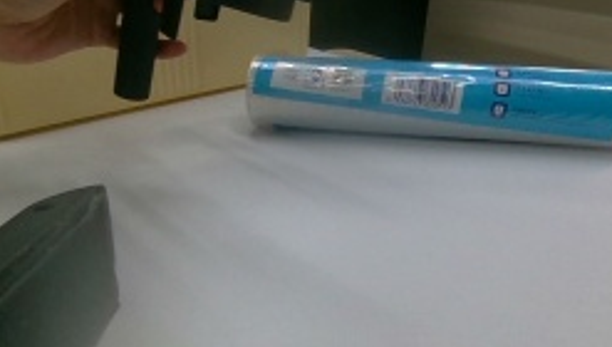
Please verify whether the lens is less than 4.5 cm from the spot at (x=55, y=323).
No
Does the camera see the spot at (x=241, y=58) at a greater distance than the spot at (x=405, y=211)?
Yes
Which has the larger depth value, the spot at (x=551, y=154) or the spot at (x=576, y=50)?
The spot at (x=576, y=50)
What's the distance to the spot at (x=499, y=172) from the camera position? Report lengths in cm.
38.6 cm
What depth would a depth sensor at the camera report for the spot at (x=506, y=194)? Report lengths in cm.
35.6 cm
